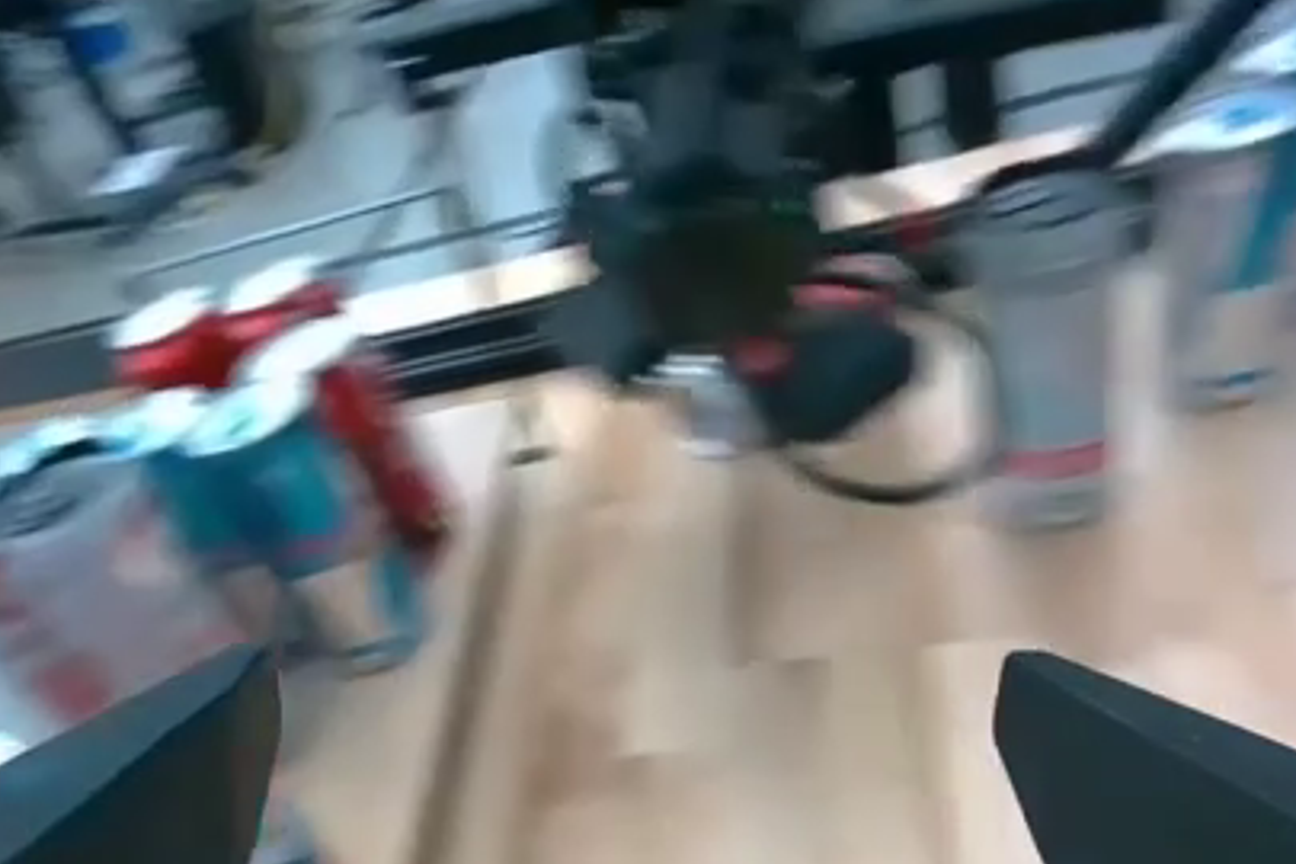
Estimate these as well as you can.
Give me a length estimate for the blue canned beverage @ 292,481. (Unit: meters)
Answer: That's around 0.141 meters.
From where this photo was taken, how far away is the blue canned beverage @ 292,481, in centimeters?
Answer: The depth is 41.1 centimeters.
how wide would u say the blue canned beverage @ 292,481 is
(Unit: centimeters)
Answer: About 5.0 centimeters across.
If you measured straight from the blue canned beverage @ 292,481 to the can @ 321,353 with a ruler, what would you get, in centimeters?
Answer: About 7.6 centimeters apart.
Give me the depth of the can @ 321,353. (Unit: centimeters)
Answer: I'd estimate 46.0 centimeters.
